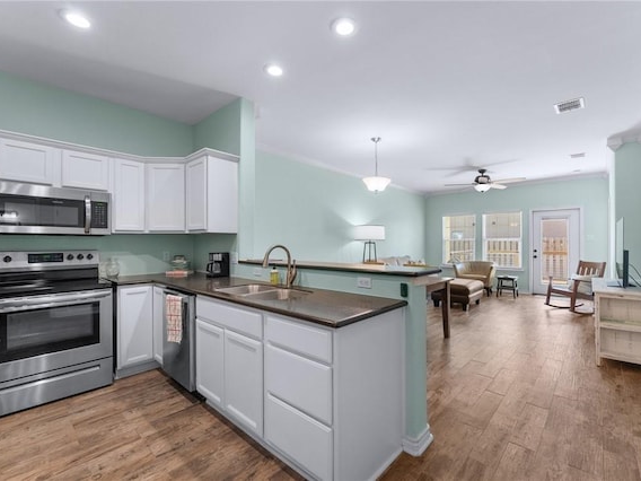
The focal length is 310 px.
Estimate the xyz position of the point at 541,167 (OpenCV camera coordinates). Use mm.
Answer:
(4251, -1400, 5709)

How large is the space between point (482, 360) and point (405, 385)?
1.79 meters

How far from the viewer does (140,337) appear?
9.76 feet

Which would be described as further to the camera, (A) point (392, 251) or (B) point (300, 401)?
(A) point (392, 251)

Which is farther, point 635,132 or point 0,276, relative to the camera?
point 635,132

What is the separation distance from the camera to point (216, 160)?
3.14 m

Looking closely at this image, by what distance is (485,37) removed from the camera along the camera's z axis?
213 centimetres

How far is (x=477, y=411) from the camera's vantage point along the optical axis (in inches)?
88.1

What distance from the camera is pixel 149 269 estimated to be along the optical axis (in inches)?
142

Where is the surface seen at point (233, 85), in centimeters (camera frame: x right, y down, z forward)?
(-81, -145, 294)

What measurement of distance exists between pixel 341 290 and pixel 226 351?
0.89m

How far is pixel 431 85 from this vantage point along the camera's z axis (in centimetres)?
280

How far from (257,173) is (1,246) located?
2818 millimetres

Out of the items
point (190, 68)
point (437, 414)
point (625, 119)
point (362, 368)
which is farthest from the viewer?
point (625, 119)

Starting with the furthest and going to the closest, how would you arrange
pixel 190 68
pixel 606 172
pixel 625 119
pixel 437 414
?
1. pixel 606 172
2. pixel 625 119
3. pixel 190 68
4. pixel 437 414

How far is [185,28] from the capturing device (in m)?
2.18

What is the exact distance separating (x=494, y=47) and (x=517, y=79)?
2.03 ft

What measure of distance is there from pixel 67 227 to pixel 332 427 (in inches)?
111

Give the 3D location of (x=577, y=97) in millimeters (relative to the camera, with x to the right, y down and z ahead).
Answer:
(2567, -1425, 2944)

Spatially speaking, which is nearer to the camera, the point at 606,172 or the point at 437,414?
the point at 437,414

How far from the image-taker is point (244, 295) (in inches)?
84.6

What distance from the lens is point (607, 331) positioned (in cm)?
300

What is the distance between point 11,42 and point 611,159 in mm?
7017
